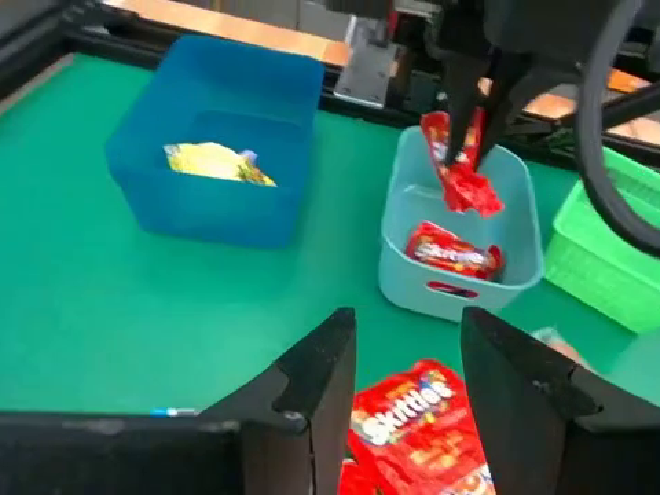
> the point at column 211, row 74 vs the point at column 180, row 183, which is further away
Answer in JSON.
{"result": "point at column 211, row 74"}
> What's the distance to the point at column 17, row 150 from the camera position in cm? Answer in JSON.
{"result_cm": 36.1}
> Where along the depth axis is the point at column 356, row 204, counting from the camera in cm? Answer in JSON.
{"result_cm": 37.8}
